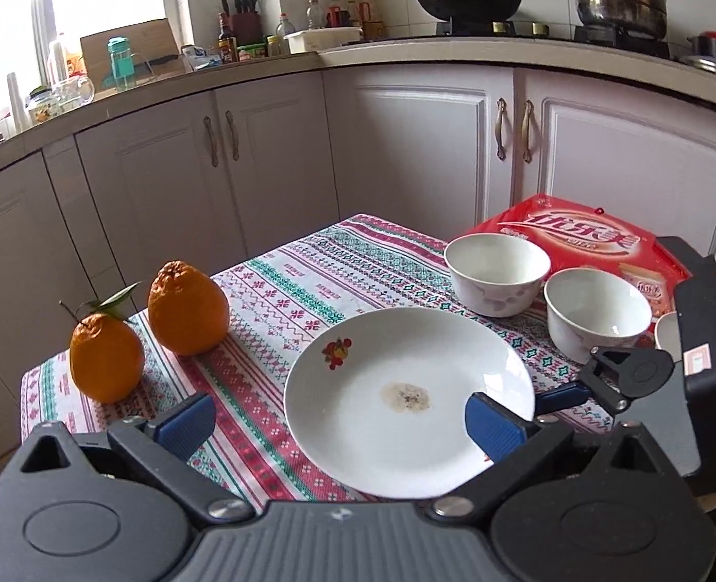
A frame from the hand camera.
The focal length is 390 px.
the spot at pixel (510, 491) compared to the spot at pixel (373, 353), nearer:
The spot at pixel (510, 491)
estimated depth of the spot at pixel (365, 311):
40cm
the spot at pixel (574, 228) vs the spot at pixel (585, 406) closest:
The spot at pixel (585, 406)
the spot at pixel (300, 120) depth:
109cm
